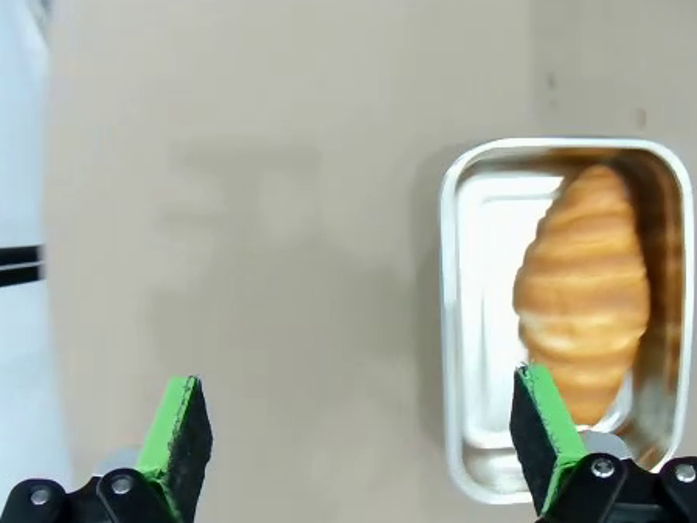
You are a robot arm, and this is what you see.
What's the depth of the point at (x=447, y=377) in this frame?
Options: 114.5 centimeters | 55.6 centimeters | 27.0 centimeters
27.0 centimeters
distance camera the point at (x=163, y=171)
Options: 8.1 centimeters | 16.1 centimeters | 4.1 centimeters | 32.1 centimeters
32.1 centimeters
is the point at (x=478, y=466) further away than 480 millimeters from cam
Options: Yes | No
No
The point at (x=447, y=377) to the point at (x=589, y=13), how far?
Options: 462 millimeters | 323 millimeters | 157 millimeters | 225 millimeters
225 millimeters
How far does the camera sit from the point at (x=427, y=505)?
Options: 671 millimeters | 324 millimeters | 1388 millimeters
324 millimeters
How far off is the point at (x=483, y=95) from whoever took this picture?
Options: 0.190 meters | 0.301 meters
0.301 meters
